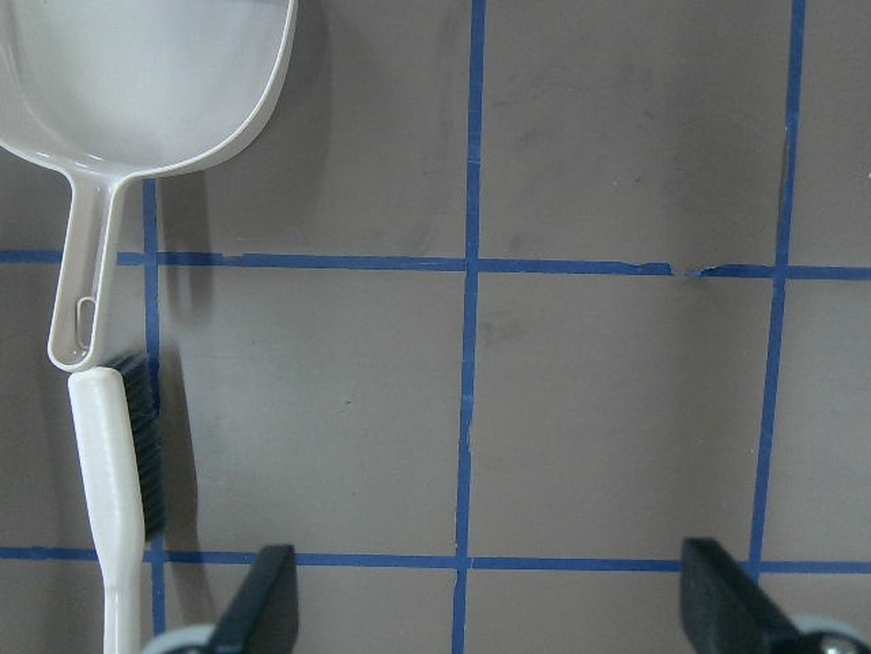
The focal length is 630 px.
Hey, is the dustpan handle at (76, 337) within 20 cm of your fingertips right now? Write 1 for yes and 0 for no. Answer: 0
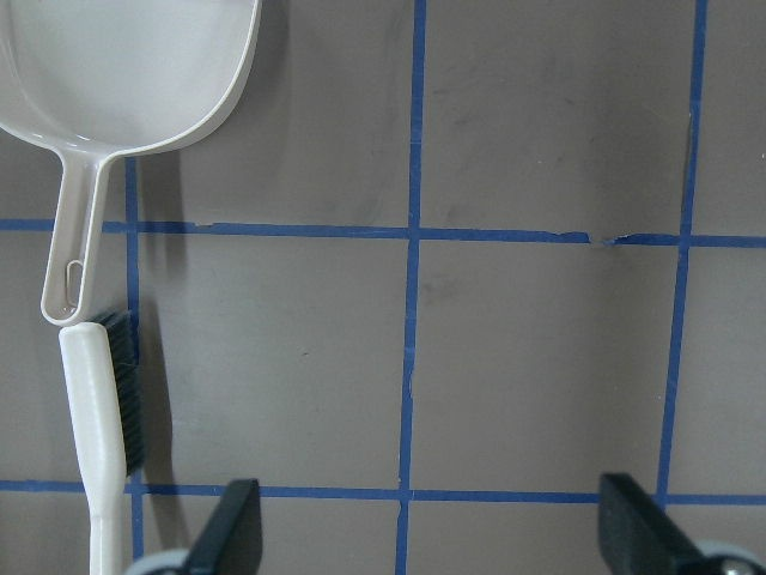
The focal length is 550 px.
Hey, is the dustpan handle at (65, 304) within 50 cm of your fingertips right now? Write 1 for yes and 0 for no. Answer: 1
